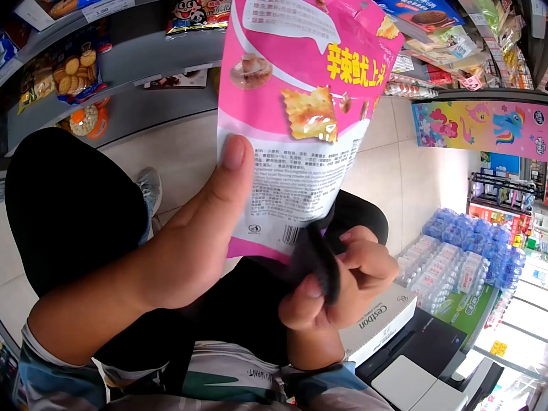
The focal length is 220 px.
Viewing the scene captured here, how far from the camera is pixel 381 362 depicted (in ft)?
2.617

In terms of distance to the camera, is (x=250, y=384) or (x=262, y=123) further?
(x=250, y=384)

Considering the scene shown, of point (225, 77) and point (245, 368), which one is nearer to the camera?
point (225, 77)

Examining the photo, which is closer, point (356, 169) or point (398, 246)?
point (356, 169)

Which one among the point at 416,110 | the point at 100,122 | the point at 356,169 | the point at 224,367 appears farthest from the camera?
the point at 416,110

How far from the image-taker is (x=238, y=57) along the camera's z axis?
77 mm

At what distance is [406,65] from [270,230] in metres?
0.767

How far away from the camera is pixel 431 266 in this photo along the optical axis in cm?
115.0

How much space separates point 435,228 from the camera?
4.770 ft

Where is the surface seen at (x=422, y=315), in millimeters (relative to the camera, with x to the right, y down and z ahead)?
(899, 677, 971)

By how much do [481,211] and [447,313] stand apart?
2274mm

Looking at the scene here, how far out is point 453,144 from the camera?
3.311 feet

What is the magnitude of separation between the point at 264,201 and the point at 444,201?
2.343 m

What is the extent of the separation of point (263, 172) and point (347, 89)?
2.68 inches

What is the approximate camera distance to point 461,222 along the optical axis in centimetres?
135.7

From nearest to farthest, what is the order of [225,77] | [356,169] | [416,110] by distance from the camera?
[225,77], [356,169], [416,110]

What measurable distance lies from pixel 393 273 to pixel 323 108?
0.130m

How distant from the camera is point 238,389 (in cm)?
24.4

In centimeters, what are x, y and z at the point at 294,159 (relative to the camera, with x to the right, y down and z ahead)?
(1.1, -2.5, 11.8)

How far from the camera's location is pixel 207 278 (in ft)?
0.350

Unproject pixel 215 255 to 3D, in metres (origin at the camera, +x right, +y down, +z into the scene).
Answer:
(-0.030, 0.025, 0.106)

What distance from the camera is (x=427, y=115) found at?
3.638 feet

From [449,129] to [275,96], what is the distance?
1.494 meters
